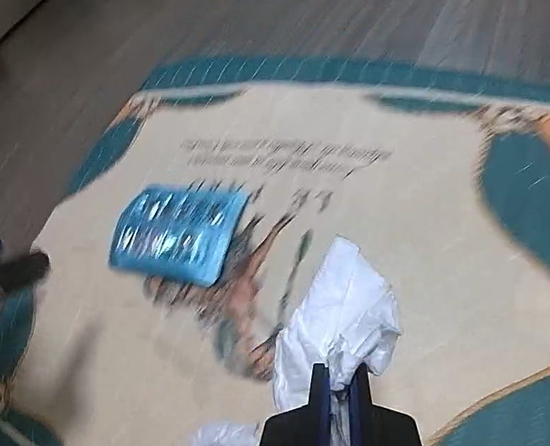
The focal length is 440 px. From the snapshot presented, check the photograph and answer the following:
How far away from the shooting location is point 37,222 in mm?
782

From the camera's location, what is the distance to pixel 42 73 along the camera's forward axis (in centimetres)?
127.8

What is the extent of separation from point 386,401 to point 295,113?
0.730 feet

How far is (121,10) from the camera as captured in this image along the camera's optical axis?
4.395ft

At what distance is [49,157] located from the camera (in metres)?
0.904

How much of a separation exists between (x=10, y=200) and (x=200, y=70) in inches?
28.52

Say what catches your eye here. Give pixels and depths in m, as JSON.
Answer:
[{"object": "crumpled white tissue", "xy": [345, 307], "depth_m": 0.134}]

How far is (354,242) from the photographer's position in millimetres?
253

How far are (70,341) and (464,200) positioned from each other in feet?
0.926

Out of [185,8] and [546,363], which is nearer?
[546,363]

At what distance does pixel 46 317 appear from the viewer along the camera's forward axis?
300 mm

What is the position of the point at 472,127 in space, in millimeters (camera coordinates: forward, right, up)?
(271, 132, 69)

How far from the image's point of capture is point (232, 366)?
0.766 feet

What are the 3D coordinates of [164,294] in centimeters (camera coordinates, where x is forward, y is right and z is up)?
(27.6, -7.3, -4.5)

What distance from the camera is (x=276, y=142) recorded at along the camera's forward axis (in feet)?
1.044

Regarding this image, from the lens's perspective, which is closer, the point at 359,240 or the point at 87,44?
the point at 359,240

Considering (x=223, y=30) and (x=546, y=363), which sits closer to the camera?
(x=546, y=363)

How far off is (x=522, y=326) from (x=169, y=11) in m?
1.265
